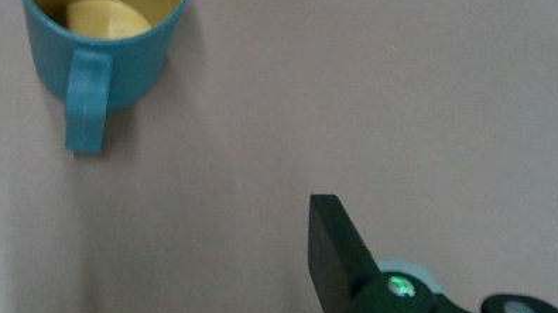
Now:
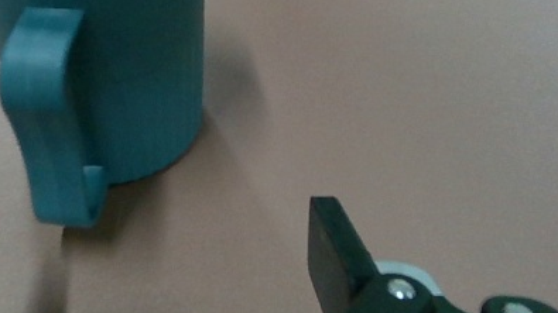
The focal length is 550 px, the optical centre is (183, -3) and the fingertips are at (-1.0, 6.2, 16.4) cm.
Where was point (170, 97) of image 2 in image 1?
[149, 63]
